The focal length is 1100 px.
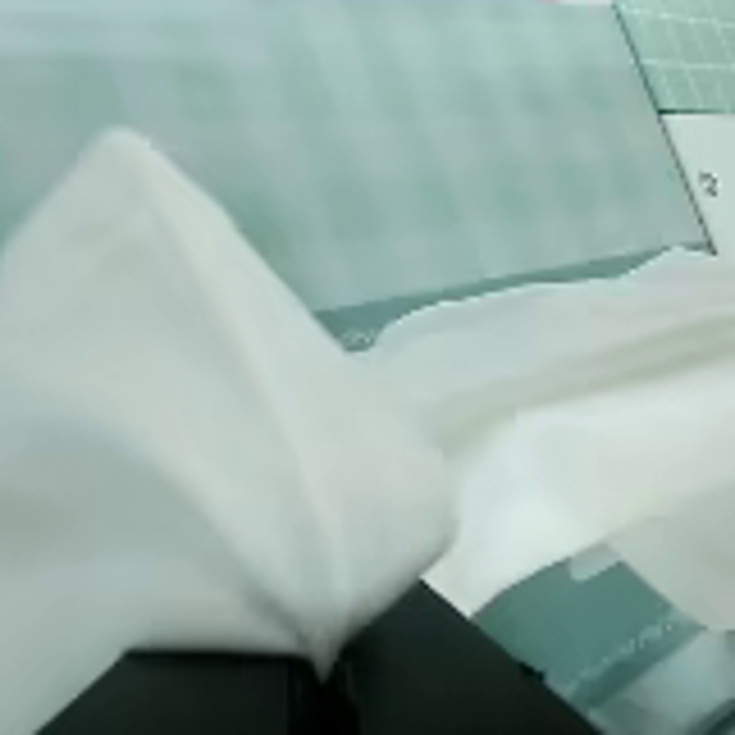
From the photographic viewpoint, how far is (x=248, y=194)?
2.026 ft

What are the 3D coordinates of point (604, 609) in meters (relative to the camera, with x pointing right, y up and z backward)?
(0.149, -0.152, -0.689)

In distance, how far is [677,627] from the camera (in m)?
0.732

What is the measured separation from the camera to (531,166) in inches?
31.76

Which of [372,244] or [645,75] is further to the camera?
[645,75]

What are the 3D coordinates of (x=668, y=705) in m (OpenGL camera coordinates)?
(0.191, -0.215, -0.698)

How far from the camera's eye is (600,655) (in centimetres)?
67.2

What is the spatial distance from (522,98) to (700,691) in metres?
0.442

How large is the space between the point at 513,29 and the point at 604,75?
0.349 ft

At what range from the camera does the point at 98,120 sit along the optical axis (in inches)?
22.46

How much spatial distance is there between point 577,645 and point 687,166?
1.562 feet

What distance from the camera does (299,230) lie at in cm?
63.2

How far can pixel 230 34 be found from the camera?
2.153 feet

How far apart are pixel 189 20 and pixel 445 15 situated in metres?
0.237

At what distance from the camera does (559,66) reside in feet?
2.888

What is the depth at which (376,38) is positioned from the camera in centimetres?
74.4

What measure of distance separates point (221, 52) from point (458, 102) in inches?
7.86

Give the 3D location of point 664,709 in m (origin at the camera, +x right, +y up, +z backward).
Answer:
(0.187, -0.216, -0.694)

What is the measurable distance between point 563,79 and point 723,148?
220mm

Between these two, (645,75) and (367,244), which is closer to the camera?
(367,244)

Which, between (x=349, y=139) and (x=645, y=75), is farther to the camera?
(x=645, y=75)
